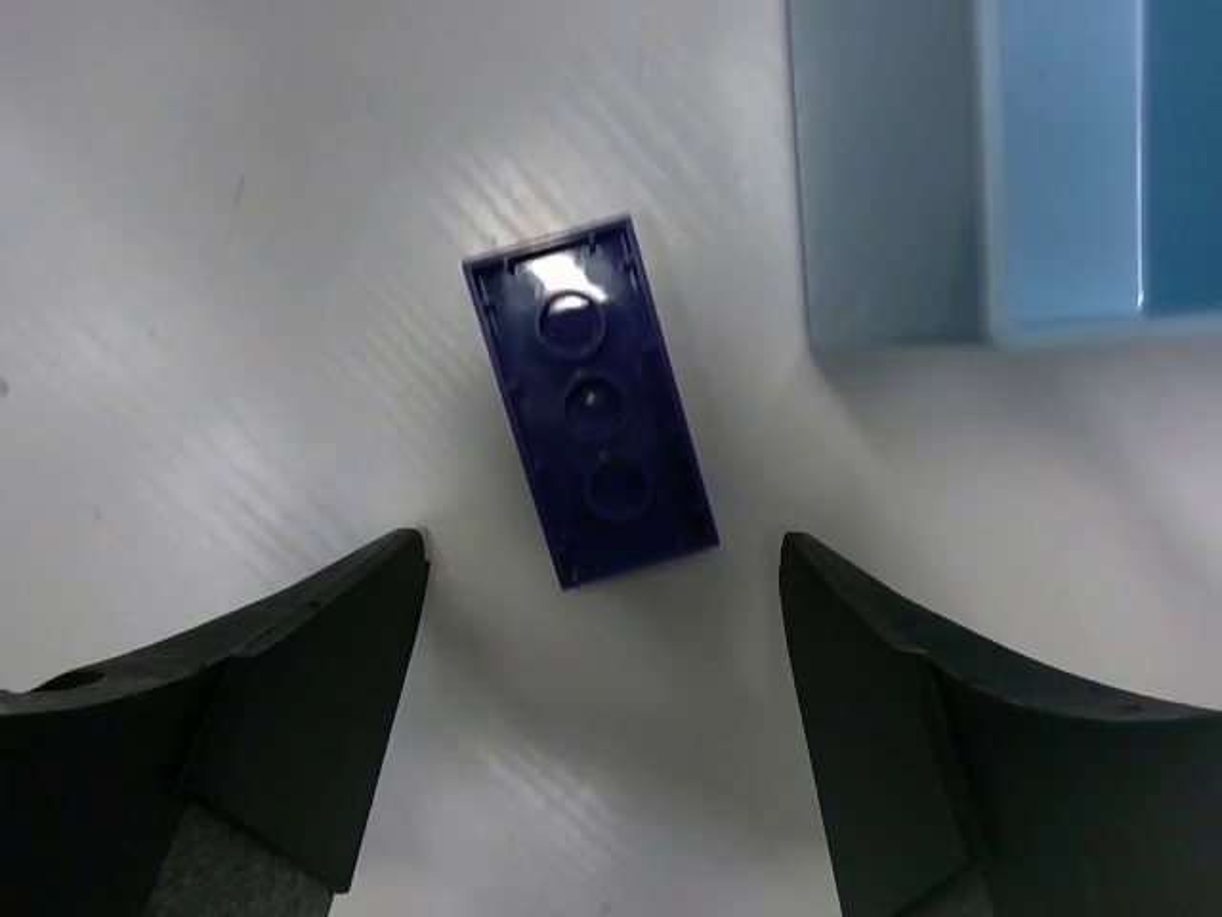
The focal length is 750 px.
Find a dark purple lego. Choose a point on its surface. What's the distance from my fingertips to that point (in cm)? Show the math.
Where the fingertips would meet: at (598, 549), depth ~ 14.9 cm
Dark purple lego: at (562, 300), depth ~ 13.9 cm
Ahead = object depth - fingertip depth = 13.9 - 14.9 = -1.0 cm
Right of the fingertips ~ -0.6 cm
Down from the fingertips ~ -4.7 cm
Straight-line distance = sqrt(ahead**2 + right**2 + down**2) = sqrt((-1.0)**2 + (-0.6)**2 + (-4.7)**2) = 4.8 cm
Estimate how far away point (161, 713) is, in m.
0.067
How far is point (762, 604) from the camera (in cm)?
15.6
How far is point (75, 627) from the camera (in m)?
0.148
